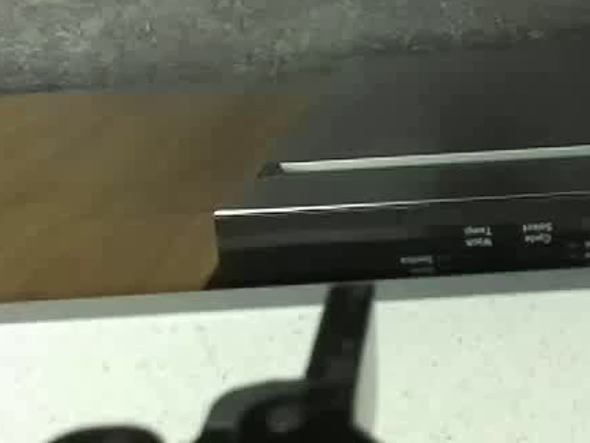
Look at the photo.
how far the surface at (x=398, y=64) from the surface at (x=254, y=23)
Estimated: 28 cm.
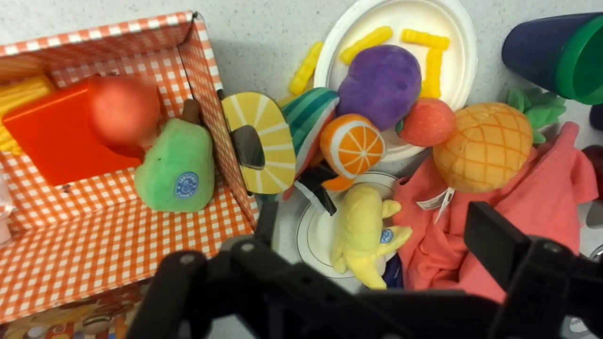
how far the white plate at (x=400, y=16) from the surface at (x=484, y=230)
Estimated: 25 cm.
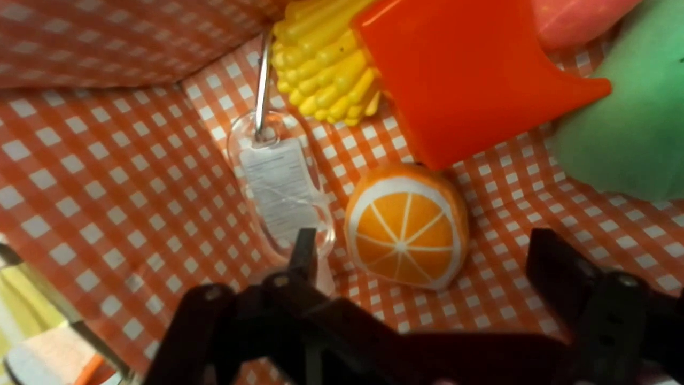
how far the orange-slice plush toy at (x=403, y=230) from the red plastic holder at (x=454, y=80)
Estimated: 7 cm.
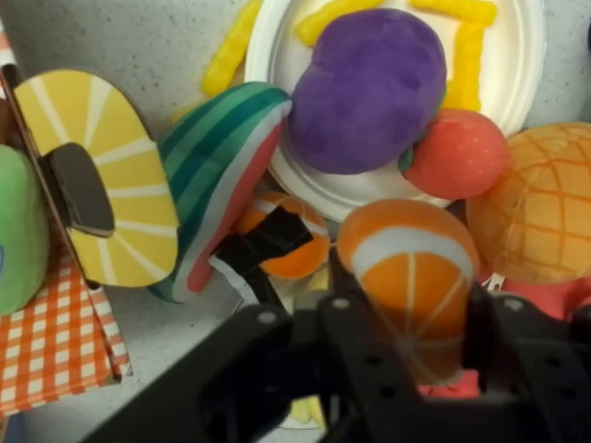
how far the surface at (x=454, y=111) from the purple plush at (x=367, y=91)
Estimated: 6 cm.
